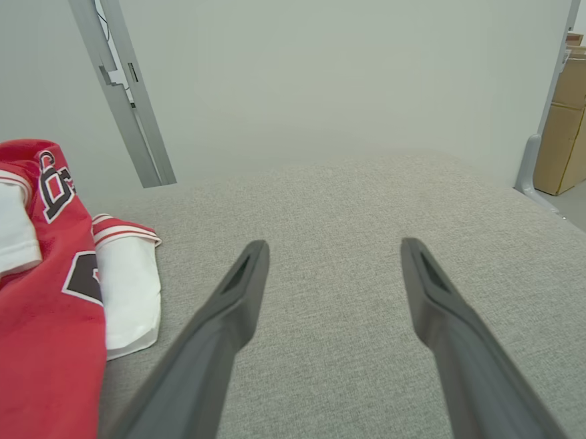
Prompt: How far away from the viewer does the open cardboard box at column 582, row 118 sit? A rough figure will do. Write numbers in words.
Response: Eighty-seven centimetres.

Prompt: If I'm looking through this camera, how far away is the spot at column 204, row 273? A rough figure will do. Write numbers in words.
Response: Twenty-nine centimetres.

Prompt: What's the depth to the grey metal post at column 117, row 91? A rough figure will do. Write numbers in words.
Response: Sixty-eight centimetres.

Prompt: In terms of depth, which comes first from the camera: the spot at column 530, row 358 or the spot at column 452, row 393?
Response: The spot at column 452, row 393.

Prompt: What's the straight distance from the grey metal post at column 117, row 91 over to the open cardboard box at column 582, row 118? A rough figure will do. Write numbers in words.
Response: One hundred twenty-one centimetres.

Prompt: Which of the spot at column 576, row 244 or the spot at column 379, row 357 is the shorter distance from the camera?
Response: The spot at column 379, row 357.

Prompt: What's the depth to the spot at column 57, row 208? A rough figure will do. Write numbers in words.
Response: Twenty-eight centimetres.

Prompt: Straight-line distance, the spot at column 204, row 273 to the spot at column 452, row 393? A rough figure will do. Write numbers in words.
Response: Twenty-five centimetres.

